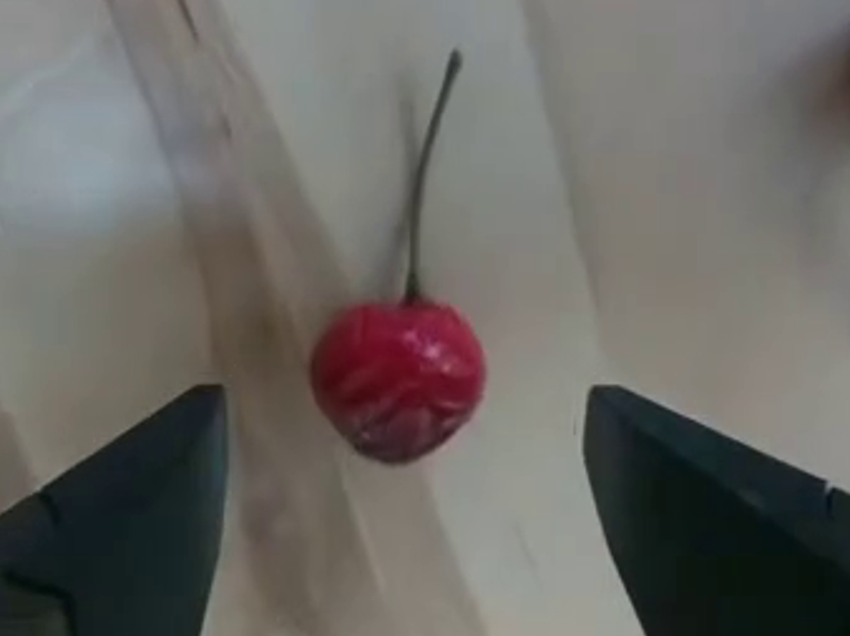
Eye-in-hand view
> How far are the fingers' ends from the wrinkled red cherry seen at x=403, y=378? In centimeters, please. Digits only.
0.7
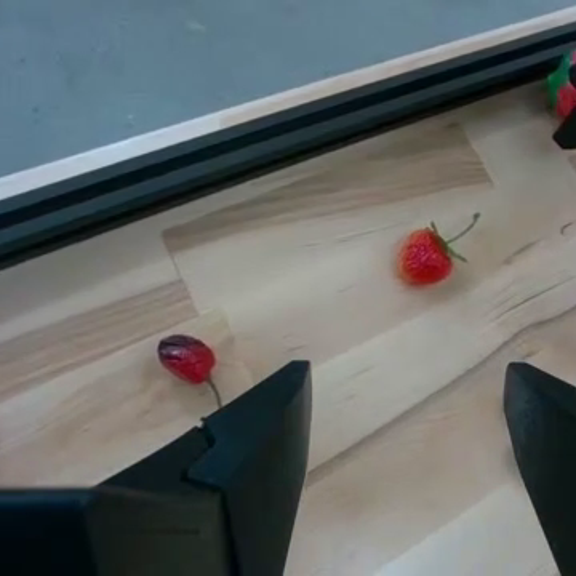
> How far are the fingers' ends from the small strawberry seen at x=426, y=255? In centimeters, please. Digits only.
14.5
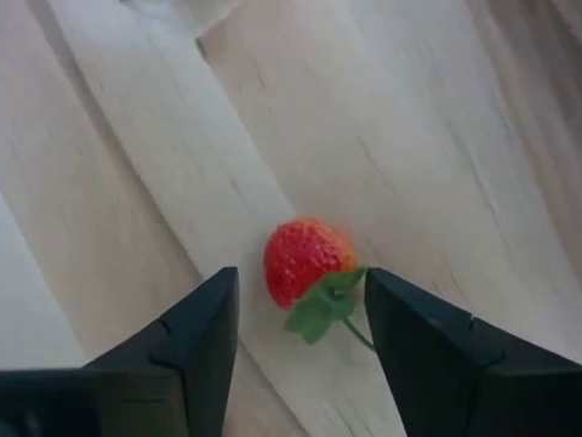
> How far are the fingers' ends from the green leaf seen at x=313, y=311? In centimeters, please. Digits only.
1.0
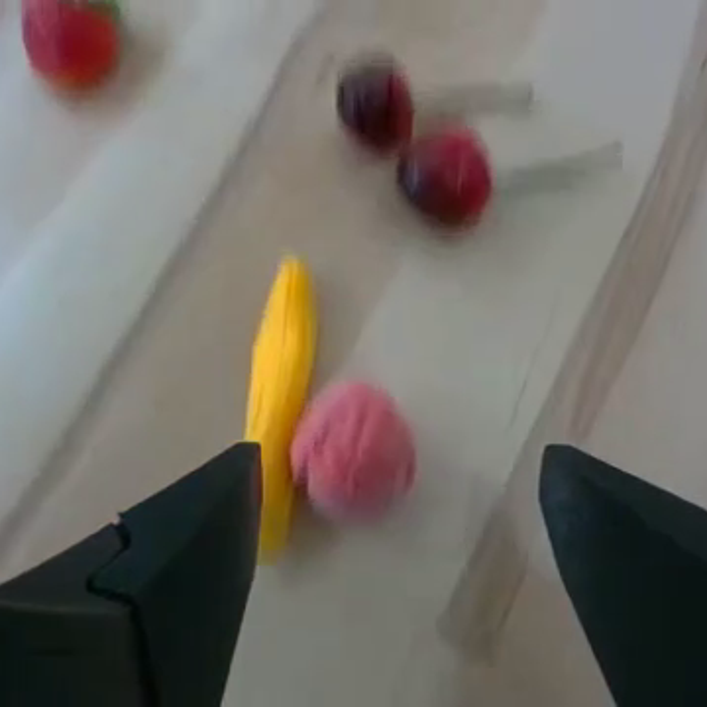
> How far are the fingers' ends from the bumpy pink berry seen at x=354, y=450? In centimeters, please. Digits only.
1.8
